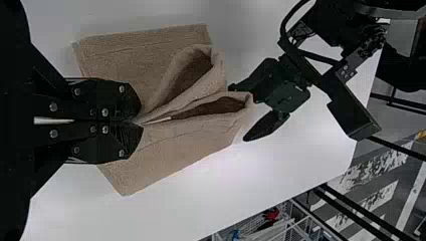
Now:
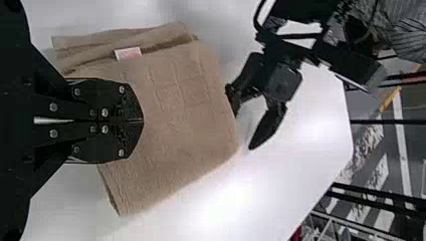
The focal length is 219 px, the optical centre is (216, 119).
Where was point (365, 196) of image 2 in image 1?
[354, 211]
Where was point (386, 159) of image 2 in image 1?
[395, 185]
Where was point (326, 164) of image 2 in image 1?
[312, 170]
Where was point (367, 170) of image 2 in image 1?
[370, 187]
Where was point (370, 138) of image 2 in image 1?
[389, 160]
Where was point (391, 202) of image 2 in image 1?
[377, 227]
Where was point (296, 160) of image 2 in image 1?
[282, 158]
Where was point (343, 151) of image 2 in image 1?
[336, 165]
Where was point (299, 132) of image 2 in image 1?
[296, 134]
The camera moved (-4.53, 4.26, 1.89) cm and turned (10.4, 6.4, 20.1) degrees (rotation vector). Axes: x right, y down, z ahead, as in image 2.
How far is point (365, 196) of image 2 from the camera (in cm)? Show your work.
Same point in image 1: (354, 211)
Lens distortion: small
With the camera's turn undone = (354, 211) rotated by (-10.4, -6.4, -20.1) degrees = (360, 201)
Disparity in x = 360 − 365 = -5 px, too small to triangulate
Estimated depth ≈ 296.6 cm
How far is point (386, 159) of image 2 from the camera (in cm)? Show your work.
Same point in image 1: (395, 185)
Lens distortion: small
With the camera's turn undone = (395, 185) rotated by (-10.4, -6.4, -20.1) degrees = (382, 162)
Disparity in x = 382 − 386 = -4 px, too small to triangulate
Estimated depth ≈ 358.6 cm
